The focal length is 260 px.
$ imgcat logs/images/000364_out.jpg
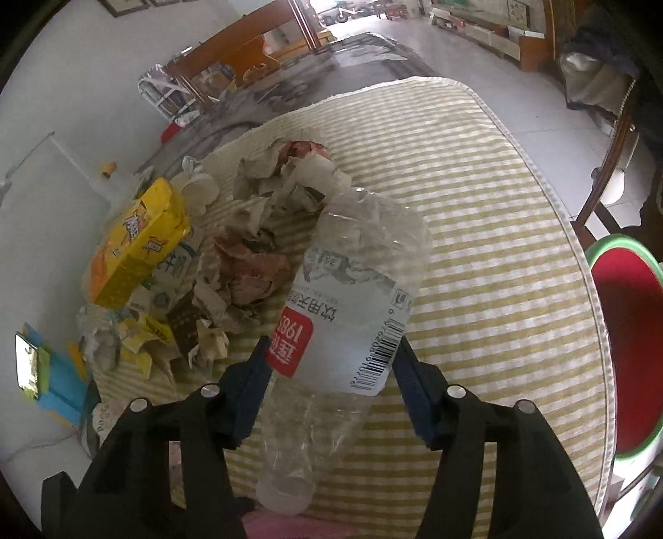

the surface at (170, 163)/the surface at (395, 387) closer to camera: The surface at (395, 387)
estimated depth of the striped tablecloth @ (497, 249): 13.4 centimetres
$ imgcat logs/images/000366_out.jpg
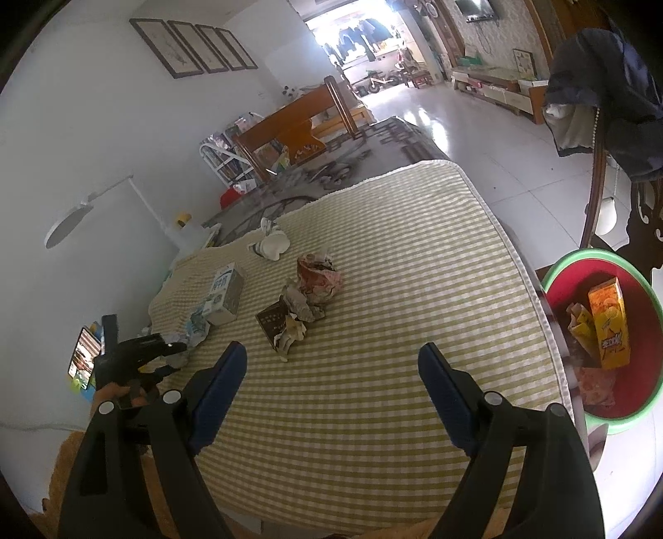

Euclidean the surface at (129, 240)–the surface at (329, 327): 75.8 centimetres
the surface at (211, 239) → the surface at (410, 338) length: 63.6 centimetres
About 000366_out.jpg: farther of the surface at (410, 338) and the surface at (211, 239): The surface at (211, 239)
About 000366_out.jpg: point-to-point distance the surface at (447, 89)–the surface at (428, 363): 453.1 centimetres
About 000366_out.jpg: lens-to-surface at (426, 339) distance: 21.9 centimetres
